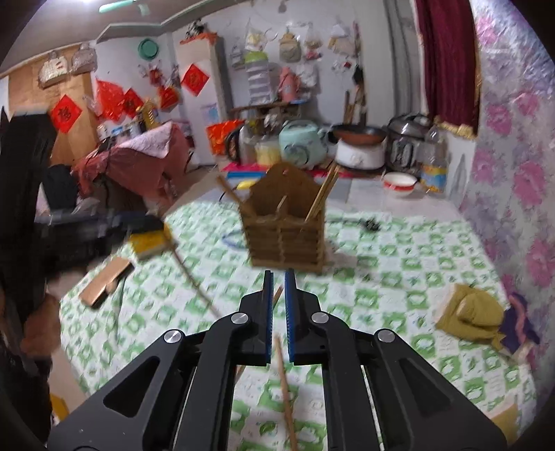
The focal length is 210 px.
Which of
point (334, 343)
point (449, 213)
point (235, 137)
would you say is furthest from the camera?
point (235, 137)

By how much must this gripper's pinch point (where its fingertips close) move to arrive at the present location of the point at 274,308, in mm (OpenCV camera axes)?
(-6, 105, 201)

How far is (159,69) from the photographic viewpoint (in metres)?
2.078

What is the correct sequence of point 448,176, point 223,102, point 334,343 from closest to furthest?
point 334,343, point 448,176, point 223,102

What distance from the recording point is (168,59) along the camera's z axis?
6.851ft

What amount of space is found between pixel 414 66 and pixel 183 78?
263.8cm

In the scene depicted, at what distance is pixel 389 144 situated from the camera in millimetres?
794

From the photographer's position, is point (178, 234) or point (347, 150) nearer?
point (178, 234)

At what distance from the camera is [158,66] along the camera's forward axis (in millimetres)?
2065

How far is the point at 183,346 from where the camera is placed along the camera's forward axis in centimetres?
6.3

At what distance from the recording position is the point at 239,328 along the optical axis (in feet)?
0.238

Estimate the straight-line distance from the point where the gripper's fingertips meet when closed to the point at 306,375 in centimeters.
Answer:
18.7

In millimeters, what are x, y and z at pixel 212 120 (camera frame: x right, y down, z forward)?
(-796, -1231, 2292)

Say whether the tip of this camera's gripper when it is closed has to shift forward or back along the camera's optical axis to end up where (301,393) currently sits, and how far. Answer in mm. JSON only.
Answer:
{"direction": "forward", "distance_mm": 68}

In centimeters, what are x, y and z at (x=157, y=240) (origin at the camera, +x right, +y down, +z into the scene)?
(-30.4, 4.8, 47.6)

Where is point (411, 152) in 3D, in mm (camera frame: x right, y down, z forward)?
(541, -281, 712)

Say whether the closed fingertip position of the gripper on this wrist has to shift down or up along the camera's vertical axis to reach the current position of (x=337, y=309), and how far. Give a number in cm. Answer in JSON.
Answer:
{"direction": "down", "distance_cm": 10.2}

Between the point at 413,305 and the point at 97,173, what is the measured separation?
1778mm

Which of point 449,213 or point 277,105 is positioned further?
point 277,105

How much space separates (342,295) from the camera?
333mm

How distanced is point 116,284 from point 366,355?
50.4 cm

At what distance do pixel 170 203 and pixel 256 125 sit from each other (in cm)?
119.3

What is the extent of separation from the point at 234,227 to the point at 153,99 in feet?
9.435

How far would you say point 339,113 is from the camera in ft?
6.983

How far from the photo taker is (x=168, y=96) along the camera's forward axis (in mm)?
2292

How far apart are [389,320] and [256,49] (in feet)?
8.892

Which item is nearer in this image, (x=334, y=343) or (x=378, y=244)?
(x=334, y=343)
